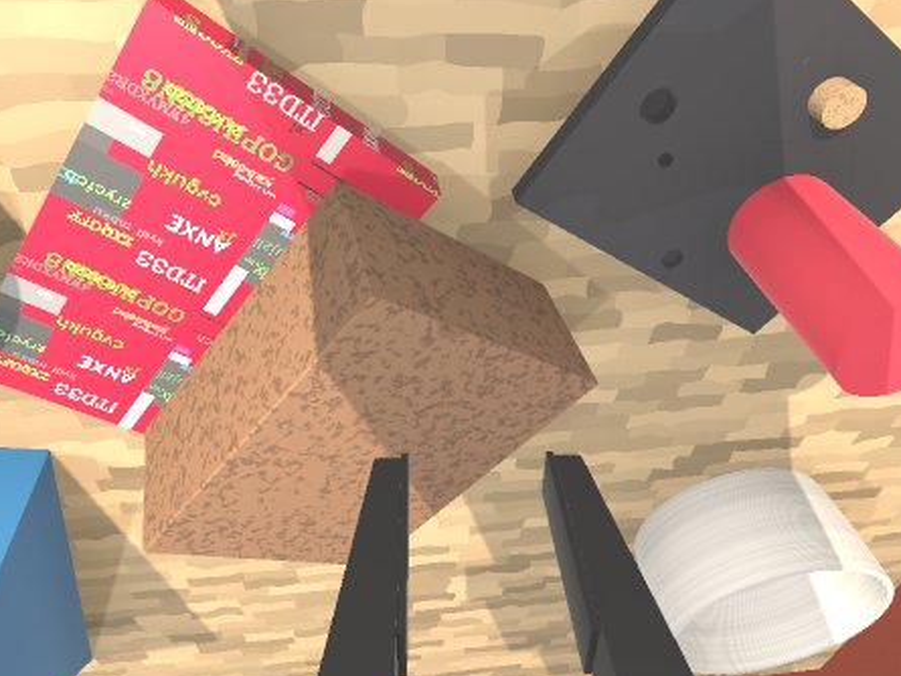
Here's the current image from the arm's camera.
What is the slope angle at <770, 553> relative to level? approx. 89 degrees
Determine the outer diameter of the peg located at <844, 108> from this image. approx. 12 millimetres
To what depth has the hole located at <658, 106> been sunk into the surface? approx. 6 millimetres
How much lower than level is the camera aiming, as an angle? approx. 47 degrees
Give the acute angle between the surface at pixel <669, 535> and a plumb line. approx. 5 degrees
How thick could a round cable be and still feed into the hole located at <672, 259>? approx. 7 millimetres
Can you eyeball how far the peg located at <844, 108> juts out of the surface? approx. 7 millimetres
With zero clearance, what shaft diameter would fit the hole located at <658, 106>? approx. 10 millimetres
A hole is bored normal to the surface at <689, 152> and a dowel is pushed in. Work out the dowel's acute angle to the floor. approx. 90 degrees
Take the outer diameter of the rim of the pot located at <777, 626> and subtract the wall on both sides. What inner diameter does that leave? approx. 99 millimetres
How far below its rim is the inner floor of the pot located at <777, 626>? approx. 50 millimetres
